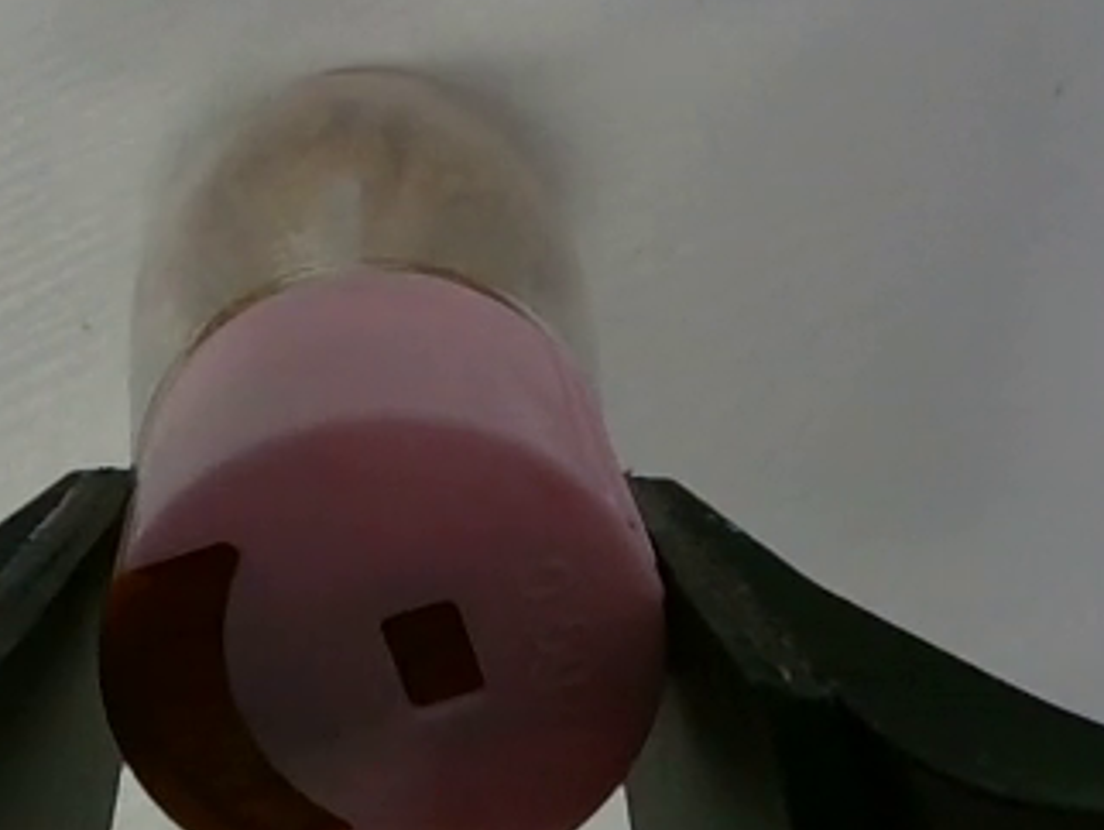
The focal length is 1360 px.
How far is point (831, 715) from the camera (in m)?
0.079
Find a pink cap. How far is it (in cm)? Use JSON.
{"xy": [385, 639], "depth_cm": 10.8}
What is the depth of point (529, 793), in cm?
11.4
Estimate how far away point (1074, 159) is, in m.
0.213
